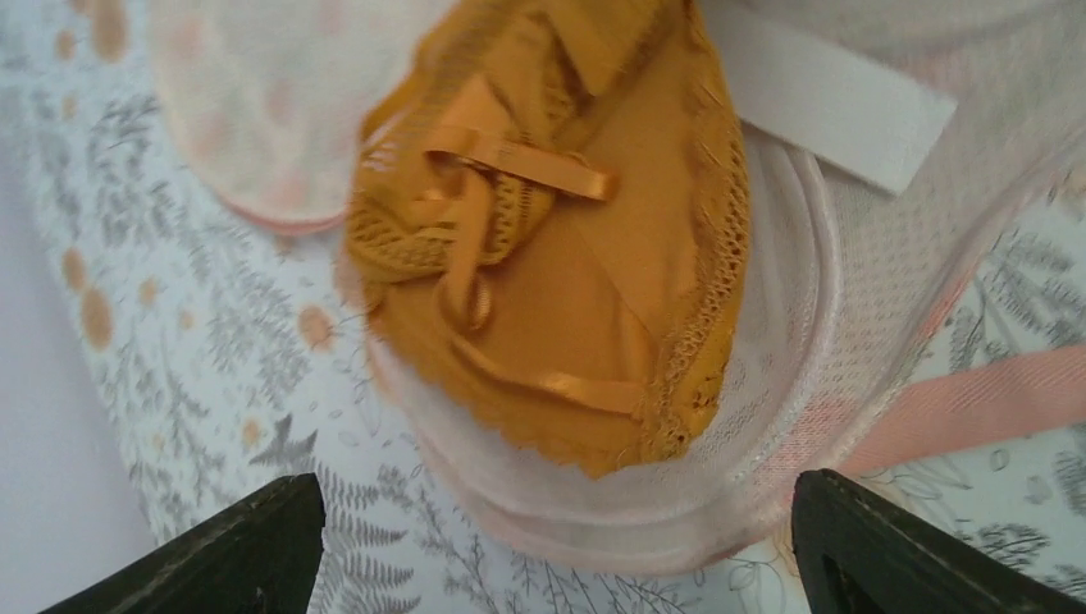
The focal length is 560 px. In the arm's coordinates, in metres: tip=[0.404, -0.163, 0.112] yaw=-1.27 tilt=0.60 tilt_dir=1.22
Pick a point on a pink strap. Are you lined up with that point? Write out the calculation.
Pink strap: pixel (993, 403)
Going straight down, the gripper lands at: (641, 435)
Error right in the image ≈ 0.075 m
Error up in the image ≈ 0.003 m
Image right, in the arm's axes = (cos(yaw), sin(yaw)) = (cos(-1.27), sin(-1.27)) = (0.296, -0.955)
Image up, in the arm's axes = (-sin(yaw), cos(yaw)) = (0.955, 0.296)
Move = error right × image right + error up × image up = 0.075 × (0.296, -0.955) + 0.003 × (0.955, 0.296) = (0.025, -0.071) m
New position = tip + move = (0.404, -0.163) + (0.025, -0.071) = (0.429, -0.234) m
Distance to move = √(0.025² + (-0.071)²) = 0.075 m
Lined up (within 0.02 m)? 0.075 ≥ 0.02, so no
